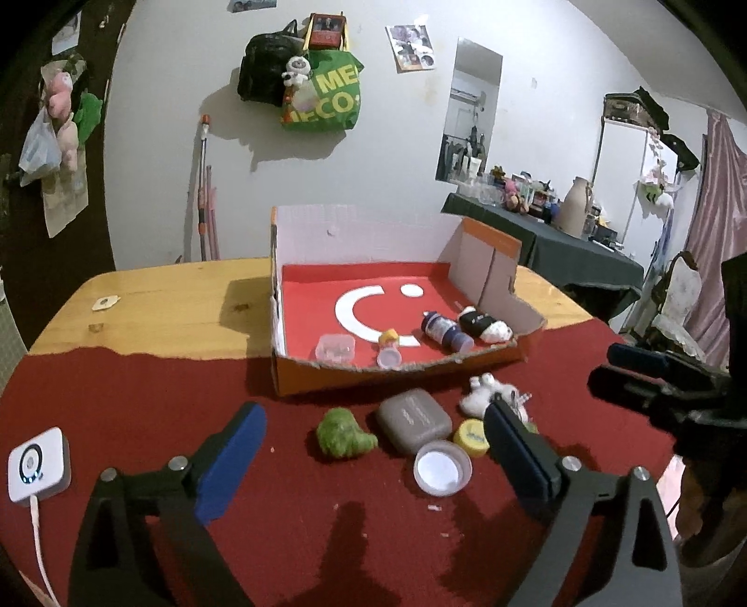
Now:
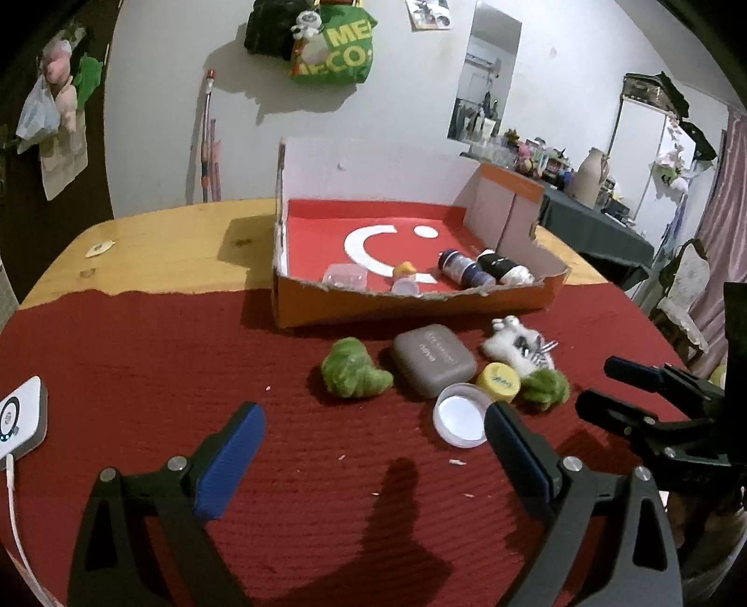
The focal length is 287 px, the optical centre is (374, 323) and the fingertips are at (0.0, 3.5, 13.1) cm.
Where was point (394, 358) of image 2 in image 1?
[379, 421]
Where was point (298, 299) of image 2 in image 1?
[294, 374]
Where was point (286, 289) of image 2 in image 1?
[284, 365]
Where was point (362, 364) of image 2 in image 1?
[350, 431]
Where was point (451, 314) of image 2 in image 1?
[431, 375]
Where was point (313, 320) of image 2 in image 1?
[307, 390]
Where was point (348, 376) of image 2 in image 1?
[339, 441]
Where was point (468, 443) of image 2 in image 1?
[444, 492]
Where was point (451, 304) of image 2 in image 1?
[429, 371]
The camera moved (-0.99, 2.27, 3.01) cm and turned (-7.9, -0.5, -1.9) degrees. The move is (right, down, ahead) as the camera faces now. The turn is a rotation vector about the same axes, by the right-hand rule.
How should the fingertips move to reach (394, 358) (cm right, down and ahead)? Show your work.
Same point in image 1: (379, 421)
Lens distortion: too large to triangulate
Estimated depth ≈ 18.9 cm
Right of the camera = (x − centre x) × depth / focal length = (394 − 374) × 18.9 / 287 = 1.3 cm
Down from the camera = (y − centre y) × depth / focal length = (358 − 323) × 18.9 / 287 = 2.3 cm
Offset = (right, down, depth) − fingertips = (1.3, 2.3, 18.9) − (0.0, 3.5, 13.1) = (1.3, -1.2, 5.8) cm
Would closing now pinch that exact spot? no
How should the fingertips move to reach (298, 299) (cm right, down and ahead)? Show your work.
Same point in image 1: (294, 374)
Lens distortion: too large to triangulate
Estimated depth ≈ 18.1 cm
Right of the camera = (x − centre x) × depth / focal length = (298 − 374) × 18.1 / 287 = -4.8 cm
Down from the camera = (y − centre y) × depth / focal length = (299 − 323) × 18.1 / 287 = -1.5 cm
Offset = (right, down, depth) − fingertips = (-4.8, -1.5, 18.1) − (0.0, 3.5, 13.1) = (-4.8, -5.0, 5.0) cm
Would closing now pinch that exact spot? no
